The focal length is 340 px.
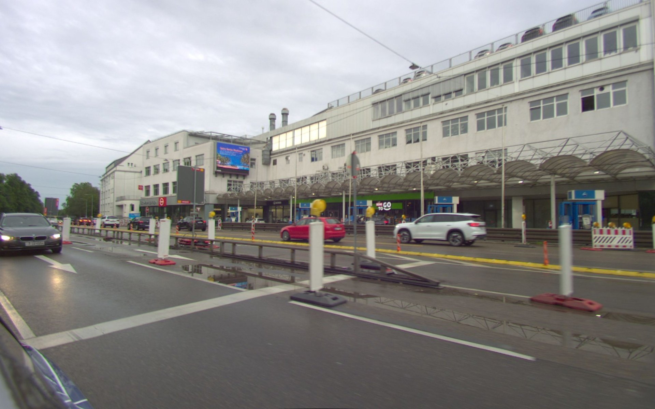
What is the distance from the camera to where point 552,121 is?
2842 centimetres

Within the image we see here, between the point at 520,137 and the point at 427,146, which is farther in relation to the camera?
the point at 427,146

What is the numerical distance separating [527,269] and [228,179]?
5193 cm

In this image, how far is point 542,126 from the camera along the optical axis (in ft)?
94.8

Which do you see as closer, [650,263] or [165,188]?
[650,263]

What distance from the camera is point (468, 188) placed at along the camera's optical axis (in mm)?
33287

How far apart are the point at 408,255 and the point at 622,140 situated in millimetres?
23257

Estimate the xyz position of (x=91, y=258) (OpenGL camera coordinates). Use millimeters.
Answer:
(-7678, -1789, -11306)

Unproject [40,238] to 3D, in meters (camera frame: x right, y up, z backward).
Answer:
(-10.34, -1.23, -12.47)

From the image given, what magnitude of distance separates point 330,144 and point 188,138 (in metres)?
28.7

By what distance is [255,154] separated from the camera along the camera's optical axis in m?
60.0

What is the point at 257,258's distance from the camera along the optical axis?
37.9 ft

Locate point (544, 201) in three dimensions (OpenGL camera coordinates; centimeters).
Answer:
(2189, 17, -3358)

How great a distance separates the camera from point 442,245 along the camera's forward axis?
18610mm

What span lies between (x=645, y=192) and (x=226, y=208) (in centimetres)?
5000

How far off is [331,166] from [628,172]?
33079mm

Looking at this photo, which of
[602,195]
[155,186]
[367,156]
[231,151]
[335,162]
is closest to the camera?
[602,195]

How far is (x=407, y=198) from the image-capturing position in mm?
38389

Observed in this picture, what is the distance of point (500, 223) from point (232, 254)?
12.0 metres

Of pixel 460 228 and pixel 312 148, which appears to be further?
pixel 312 148

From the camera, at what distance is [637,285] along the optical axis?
8.06m

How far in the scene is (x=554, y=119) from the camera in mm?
28247

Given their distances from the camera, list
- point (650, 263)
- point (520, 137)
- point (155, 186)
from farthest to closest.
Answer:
point (155, 186), point (520, 137), point (650, 263)
